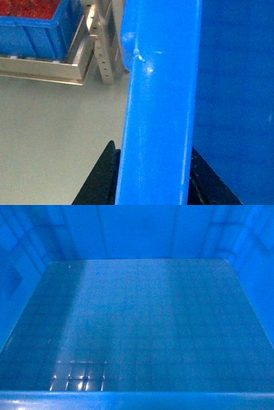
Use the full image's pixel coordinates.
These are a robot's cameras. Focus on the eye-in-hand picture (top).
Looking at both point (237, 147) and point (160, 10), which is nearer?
point (160, 10)

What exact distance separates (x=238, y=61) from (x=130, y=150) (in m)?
0.181

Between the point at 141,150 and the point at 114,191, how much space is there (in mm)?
14

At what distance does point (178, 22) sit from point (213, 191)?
0.137 ft

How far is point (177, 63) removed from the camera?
0.070 metres

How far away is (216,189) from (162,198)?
1.4 centimetres

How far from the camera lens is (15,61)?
0.966 meters

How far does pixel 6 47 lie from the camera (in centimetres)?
95.0

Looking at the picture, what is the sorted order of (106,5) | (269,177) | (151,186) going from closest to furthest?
(151,186) < (269,177) < (106,5)

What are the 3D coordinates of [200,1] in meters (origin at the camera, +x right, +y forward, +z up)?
(0.016, 0.073, 0.025)

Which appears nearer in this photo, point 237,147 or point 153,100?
point 153,100

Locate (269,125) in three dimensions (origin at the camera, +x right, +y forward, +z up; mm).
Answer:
(95, 216, -16)

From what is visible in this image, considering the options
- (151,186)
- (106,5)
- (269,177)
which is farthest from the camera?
(106,5)

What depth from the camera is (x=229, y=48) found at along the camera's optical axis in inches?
8.97

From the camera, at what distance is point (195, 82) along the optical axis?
0.230 feet

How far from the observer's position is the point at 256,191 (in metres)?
0.206

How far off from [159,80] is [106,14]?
819mm

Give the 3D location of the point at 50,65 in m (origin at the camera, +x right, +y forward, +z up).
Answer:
(-0.290, 0.948, 0.126)

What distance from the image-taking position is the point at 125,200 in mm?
67

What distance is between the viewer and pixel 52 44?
2.955ft

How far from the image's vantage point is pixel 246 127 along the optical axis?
0.712 ft

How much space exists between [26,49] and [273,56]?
86.9 cm
